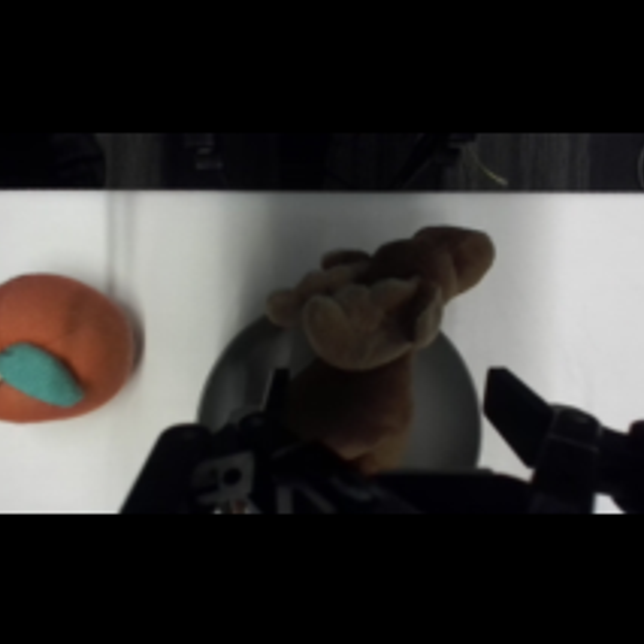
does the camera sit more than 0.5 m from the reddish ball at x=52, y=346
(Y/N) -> N.
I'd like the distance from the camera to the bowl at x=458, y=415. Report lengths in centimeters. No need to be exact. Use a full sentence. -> The camera sees the bowl at x=458, y=415 at a depth of 25 cm.
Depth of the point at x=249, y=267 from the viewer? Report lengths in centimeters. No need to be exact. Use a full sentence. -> From the viewpoint of this photo, the point at x=249, y=267 is 28 cm away.
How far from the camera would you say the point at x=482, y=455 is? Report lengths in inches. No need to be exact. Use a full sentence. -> The distance between the lens and the point at x=482, y=455 is 11 in.
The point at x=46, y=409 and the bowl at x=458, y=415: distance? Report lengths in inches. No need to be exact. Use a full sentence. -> The Euclidean distance from the point at x=46, y=409 to the bowl at x=458, y=415 measures 10 in.
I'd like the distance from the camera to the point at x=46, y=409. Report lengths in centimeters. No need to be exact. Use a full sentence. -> The camera sees the point at x=46, y=409 at a depth of 21 cm.
